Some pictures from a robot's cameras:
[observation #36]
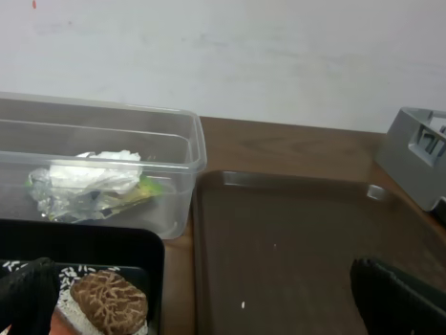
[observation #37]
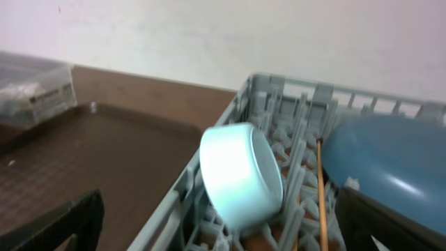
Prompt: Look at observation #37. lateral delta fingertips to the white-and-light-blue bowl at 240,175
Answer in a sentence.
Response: I need to move sideways to line up with the white-and-light-blue bowl at 240,175, and the move is 1.8cm right.

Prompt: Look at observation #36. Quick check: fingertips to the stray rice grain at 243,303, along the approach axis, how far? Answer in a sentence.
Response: The remaining forward travel before the fingers are even with the stray rice grain at 243,303 is 12.1cm.

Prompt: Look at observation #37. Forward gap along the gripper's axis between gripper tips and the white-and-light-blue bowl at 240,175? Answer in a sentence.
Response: Depth-wise, along the approach, the white-and-light-blue bowl at 240,175 lies in front of the fingers by 9.7cm.

